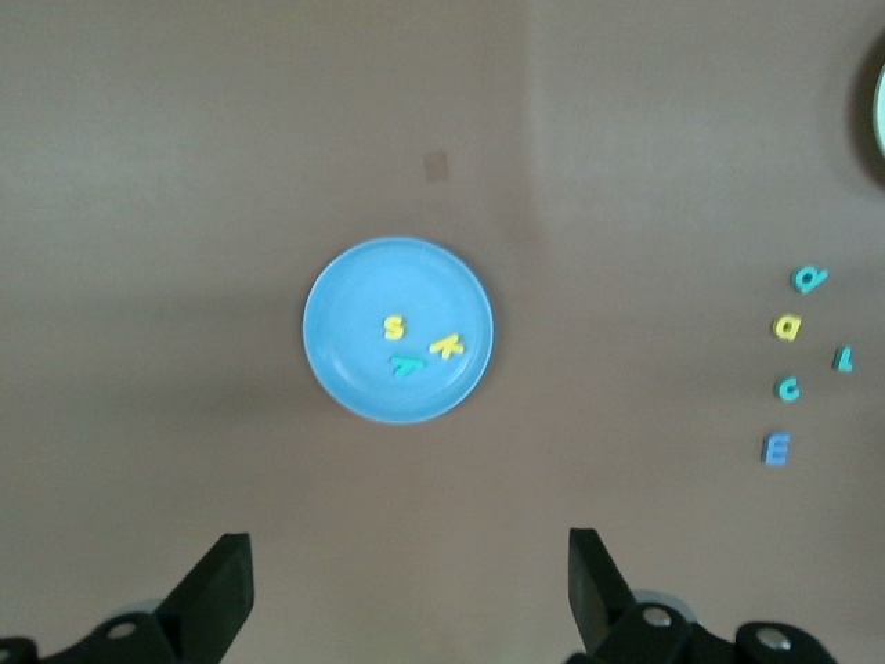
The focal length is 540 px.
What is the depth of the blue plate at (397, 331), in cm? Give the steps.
Real size ≈ 19.8 cm
Opposite edges: (303, 329), (492, 329)
Size in pixels = 492 − 303 = 189 px
Depth = focal length × real size ÷ size in pixels = 540 × 19.8 ÷ 189 = 56.6 cm
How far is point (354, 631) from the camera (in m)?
0.670
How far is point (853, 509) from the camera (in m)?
0.638
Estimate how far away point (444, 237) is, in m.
0.560
